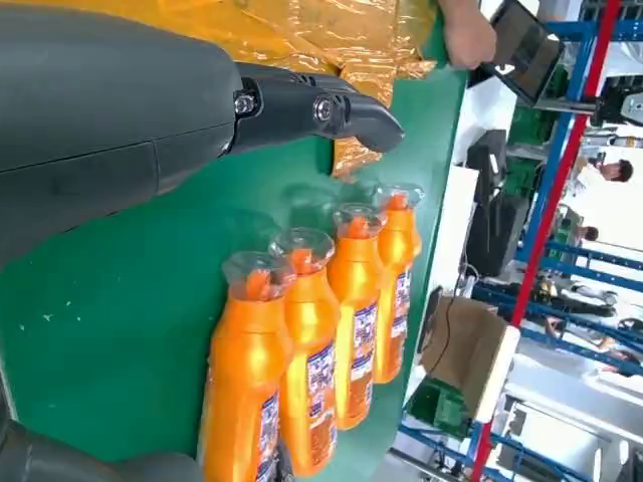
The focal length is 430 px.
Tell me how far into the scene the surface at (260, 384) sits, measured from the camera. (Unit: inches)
It's roughly 13.5 inches from the lens.
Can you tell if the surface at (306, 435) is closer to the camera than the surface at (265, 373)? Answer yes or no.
no
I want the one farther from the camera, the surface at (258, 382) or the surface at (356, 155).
The surface at (356, 155), I'd say.
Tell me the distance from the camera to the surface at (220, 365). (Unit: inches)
That's 13.5 inches.
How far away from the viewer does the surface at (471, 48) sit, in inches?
25.3 inches from the camera.
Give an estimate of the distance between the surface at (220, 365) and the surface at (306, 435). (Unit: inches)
roughly 6.3 inches
